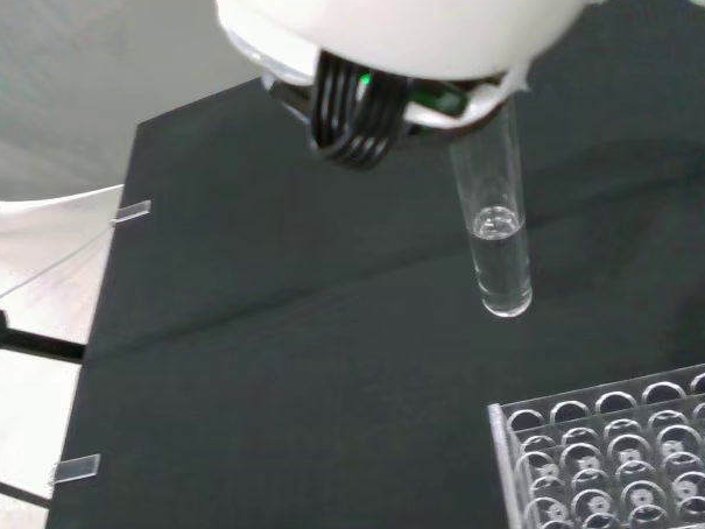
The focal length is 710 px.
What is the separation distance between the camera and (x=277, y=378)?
22.56 inches

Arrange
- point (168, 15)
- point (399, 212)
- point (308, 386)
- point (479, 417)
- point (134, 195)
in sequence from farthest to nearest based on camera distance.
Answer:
point (168, 15) → point (134, 195) → point (399, 212) → point (308, 386) → point (479, 417)

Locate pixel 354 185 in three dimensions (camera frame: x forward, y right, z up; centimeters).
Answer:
(66.7, 0.2, 7.4)

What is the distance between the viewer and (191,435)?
1.891 ft

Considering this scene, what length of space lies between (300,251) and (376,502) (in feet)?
0.822

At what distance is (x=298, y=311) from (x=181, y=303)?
135 mm

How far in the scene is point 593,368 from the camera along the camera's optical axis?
1.545ft

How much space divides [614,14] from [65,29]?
1.058 meters

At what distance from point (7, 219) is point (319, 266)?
1895 mm

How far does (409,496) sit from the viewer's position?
0.470m

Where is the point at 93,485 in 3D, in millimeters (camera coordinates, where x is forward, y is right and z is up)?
(589, -211, -181)

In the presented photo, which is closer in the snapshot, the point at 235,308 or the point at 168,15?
the point at 235,308

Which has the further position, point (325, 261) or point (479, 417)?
point (325, 261)

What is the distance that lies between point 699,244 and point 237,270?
38.9cm

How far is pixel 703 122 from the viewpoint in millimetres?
552

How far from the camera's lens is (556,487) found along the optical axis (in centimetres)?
42.8

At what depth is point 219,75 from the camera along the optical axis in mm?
1386

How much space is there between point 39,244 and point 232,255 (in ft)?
5.291

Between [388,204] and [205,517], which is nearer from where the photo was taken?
[205,517]

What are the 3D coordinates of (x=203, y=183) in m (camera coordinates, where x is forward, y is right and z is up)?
(0.768, -0.160, 0.087)

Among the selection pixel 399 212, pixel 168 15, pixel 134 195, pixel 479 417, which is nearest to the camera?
pixel 479 417

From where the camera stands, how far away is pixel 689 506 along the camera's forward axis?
398 millimetres

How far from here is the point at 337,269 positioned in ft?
2.014
